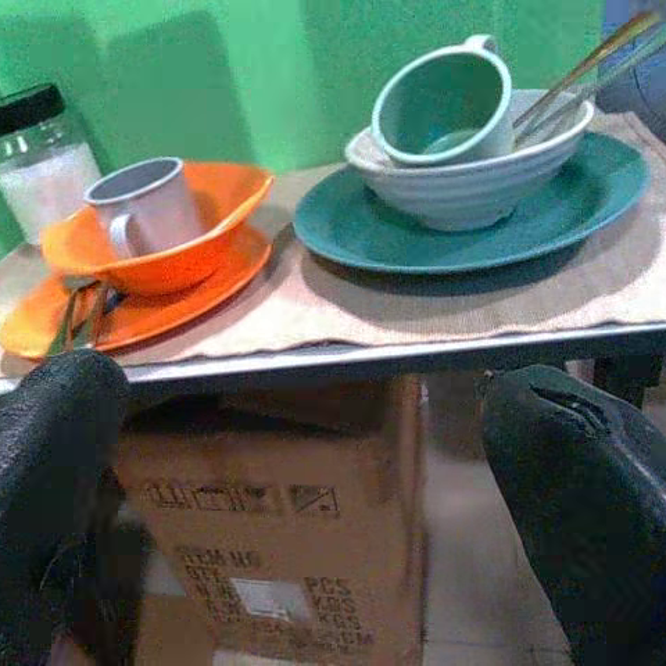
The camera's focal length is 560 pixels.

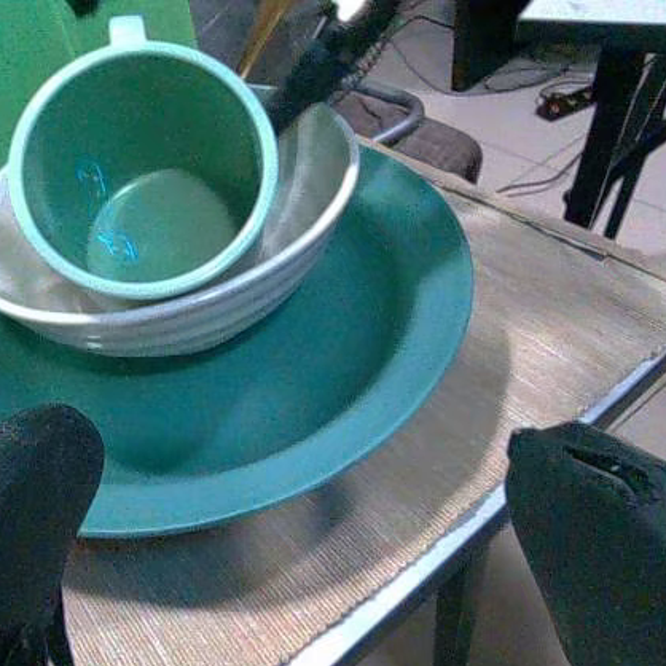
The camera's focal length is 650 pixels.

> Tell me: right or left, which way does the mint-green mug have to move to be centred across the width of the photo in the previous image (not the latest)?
left
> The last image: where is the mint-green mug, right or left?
left
